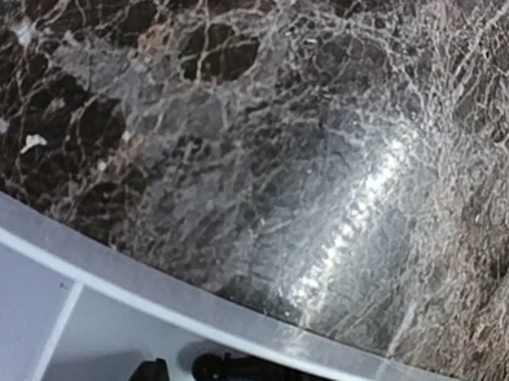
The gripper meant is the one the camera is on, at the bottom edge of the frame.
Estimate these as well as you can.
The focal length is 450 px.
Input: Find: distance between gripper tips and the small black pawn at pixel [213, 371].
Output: about 0.5 cm
